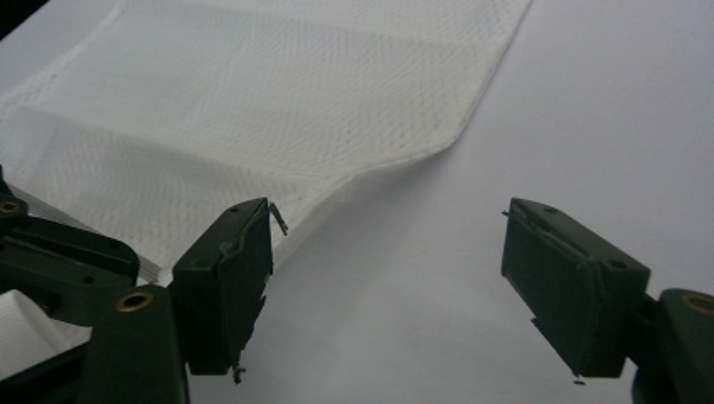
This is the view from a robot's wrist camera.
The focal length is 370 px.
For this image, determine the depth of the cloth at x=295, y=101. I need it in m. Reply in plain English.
Looking through the camera, the cloth at x=295, y=101 is about 0.248 m away.
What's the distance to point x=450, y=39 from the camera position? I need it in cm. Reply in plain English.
Point x=450, y=39 is at a depth of 24.1 cm.
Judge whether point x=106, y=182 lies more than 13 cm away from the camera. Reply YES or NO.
YES
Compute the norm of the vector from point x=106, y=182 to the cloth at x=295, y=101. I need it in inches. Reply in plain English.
A straight line from point x=106, y=182 to the cloth at x=295, y=101 would be 5.6 in long.
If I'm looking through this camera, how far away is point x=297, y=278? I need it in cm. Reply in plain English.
Looking through the camera, point x=297, y=278 is about 18.4 cm away.
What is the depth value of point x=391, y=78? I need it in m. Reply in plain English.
Relative to the camera, point x=391, y=78 sits at a depth of 0.238 m.
